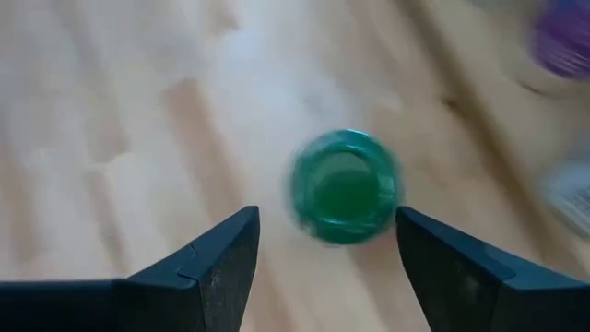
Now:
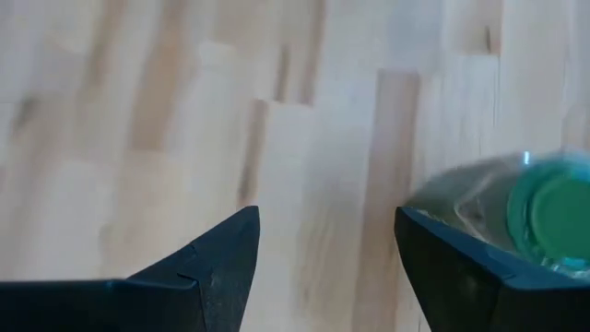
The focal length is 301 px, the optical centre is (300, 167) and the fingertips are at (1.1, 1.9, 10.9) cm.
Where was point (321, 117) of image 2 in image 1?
[145, 159]
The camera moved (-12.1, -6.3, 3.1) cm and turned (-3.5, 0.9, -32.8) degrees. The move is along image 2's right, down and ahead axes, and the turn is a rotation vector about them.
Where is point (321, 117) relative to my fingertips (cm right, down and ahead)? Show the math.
In image 1: (145, 159)
Lens distortion: small
Corrected for the turn = (145, 159) rotated by (3.5, -0.9, 32.8) degrees = (172, 56)
Parallax in x = 172 - 321 = -149 px
Pixels from centre = 172 - 300 = -128 px
Depth = (focal length * move right - pixels from centre * move ahead) / parallax = (301 * (-12.1) - (-128) * 3.1) / (-149) = (-3642.1 - (-396.8)) / (-149) = -3245.3 / (-149) = 21.8 cm
Right of the camera = (x - centre x) * depth / focal length = (321 - 300) * 21.8 / 301 = 1.5 cm
Down from the camera = (y - centre y) * depth / focal length = (117 - 167) * 21.8 / 301 = -3.6 cm
From the fingertips = (right, down, depth) - fingertips = (1.5, -3.6, 21.8) - (1.1, 1.9, 10.9) = (0.4, -5.5, 10.9) cm
Would the fingertips close on that exact spot? no
